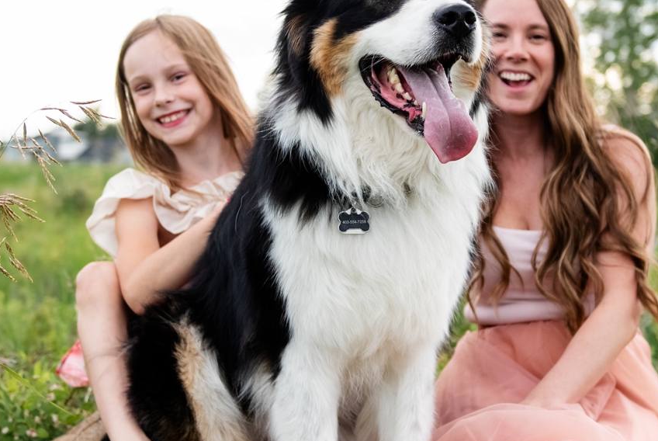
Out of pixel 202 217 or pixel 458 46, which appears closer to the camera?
pixel 458 46

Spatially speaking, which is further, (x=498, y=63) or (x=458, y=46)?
(x=498, y=63)

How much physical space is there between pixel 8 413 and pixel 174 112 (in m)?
1.44

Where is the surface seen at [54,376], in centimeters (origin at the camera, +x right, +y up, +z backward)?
(-127, -73, -406)

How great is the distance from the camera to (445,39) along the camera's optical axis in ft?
7.27

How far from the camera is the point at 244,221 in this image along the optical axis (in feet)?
8.43

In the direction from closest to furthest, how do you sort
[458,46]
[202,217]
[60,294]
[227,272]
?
1. [458,46]
2. [227,272]
3. [202,217]
4. [60,294]

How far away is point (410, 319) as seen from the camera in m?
2.42

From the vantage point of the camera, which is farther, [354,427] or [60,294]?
[60,294]

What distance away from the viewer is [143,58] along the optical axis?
11.0ft

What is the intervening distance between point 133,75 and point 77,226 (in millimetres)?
4626

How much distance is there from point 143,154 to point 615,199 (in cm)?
189

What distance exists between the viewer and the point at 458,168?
250 centimetres

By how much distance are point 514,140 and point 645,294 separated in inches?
30.9

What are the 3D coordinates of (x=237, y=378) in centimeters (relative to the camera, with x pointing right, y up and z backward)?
(-28, -50, -267)

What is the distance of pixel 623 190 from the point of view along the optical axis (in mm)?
3067

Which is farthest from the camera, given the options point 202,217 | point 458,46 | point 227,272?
point 202,217

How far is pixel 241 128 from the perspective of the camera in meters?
3.45

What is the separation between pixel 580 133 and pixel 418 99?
39.3 inches

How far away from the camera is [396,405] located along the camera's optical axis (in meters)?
2.53

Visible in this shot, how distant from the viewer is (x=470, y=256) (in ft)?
8.67

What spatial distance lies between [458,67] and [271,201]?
2.23ft

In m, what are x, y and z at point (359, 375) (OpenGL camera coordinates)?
(0.10, -0.47, -2.54)
